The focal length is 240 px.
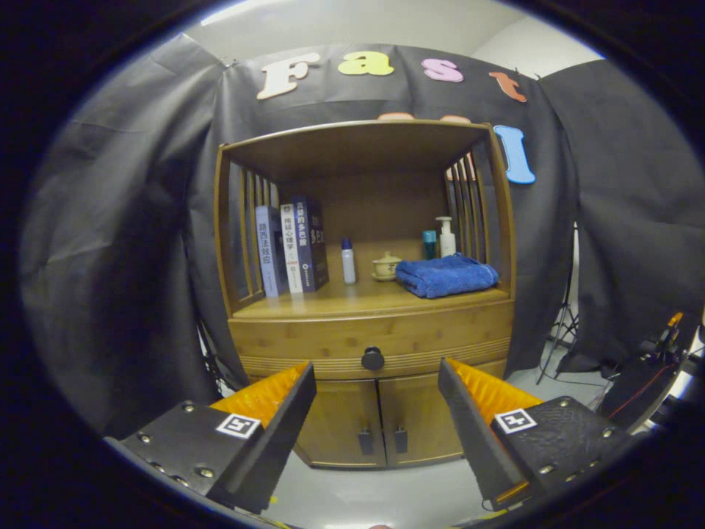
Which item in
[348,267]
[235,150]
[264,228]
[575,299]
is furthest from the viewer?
[575,299]

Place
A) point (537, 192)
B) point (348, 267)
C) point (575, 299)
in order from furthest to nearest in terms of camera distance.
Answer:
point (575, 299)
point (537, 192)
point (348, 267)

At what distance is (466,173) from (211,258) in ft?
2.644

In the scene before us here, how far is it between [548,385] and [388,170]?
143.7 cm

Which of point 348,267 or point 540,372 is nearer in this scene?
point 348,267

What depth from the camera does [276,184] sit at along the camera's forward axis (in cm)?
71.0

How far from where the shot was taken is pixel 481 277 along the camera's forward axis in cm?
41.8

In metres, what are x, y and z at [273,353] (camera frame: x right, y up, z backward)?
(-0.152, -0.187, -0.406)

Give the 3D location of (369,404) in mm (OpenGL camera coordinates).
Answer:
(27, -325, -411)

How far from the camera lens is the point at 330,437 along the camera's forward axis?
0.436 m

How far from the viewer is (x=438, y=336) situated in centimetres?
38.2

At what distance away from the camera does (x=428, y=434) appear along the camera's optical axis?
41.4 centimetres

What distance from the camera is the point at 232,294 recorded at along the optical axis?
433 mm

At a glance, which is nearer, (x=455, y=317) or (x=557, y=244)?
(x=455, y=317)

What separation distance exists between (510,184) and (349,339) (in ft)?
2.812

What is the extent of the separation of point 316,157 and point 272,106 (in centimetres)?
51.4

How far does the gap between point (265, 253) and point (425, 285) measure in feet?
1.268

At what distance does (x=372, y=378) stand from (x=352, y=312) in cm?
15.5

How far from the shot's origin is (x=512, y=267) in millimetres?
371

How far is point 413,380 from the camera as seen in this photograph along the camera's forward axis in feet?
1.291

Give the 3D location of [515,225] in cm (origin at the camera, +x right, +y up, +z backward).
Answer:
(60.7, 17.6, -74.4)

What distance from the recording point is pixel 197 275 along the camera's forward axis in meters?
0.699

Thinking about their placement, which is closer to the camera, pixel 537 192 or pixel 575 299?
pixel 537 192
